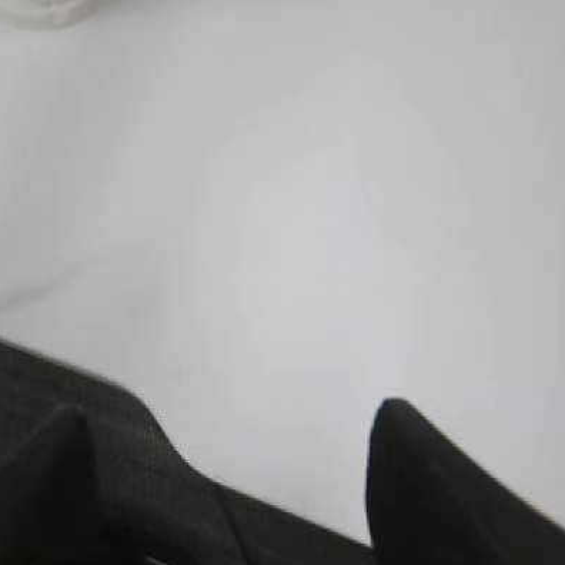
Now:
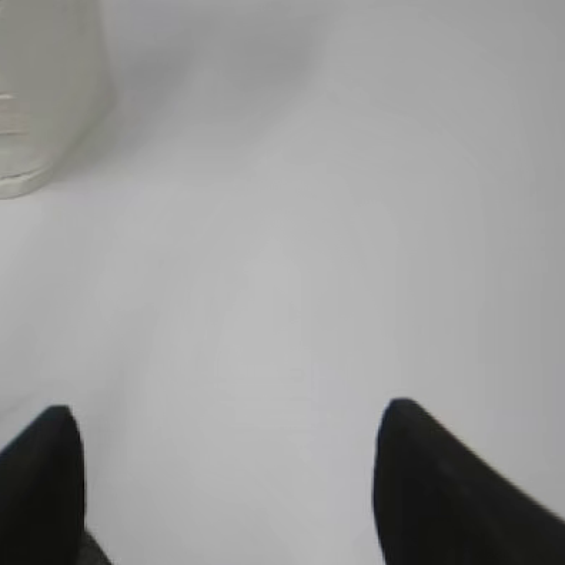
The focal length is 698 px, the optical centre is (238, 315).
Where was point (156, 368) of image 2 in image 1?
[217, 238]
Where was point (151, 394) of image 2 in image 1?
[212, 267]
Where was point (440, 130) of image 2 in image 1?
out of view
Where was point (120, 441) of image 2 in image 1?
[178, 316]
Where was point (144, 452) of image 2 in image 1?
[203, 330]
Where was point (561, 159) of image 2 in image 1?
out of view
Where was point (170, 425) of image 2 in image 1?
[231, 302]
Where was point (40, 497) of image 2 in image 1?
on the gripper
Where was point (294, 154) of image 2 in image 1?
out of view
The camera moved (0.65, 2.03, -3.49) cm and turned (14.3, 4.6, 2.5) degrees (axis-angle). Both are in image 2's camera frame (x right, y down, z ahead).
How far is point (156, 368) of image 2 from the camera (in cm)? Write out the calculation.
In image 1: (217, 238)
Lens distortion: small
With the camera's turn undone = (217, 238) rotated by (-14.3, -4.6, -2.5) degrees = (161, 416)
Disparity in y = 416 − 368 = 48 px
Pixels from centre = 416 − 315 = 101 px
Depth = (focal length × move down − pixels from centre × move ahead) ÷ disparity = (698 × 2.03 − 101 × (-3.49)) ÷ 48 = (1416.94 − (-352.49)) ÷ 48 = 1769.43 ÷ 48 = 36.9 cm
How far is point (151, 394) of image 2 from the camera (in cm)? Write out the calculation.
In image 1: (212, 267)
Lens distortion: small
With the camera's turn undone = (212, 267) rotated by (-14.3, -4.6, -2.5) degrees = (156, 445)
Disparity in y = 445 − 394 = 51 px
Pixels from centre = 445 − 315 = 130 px
Depth = (focal length × move down − pixels from centre × move ahead) ÷ disparity = (698 × 2.03 − 130 × (-3.49)) ÷ 51 = (1416.94 − (-453.7)) ÷ 51 = 1870.64 ÷ 51 = 36.7 cm
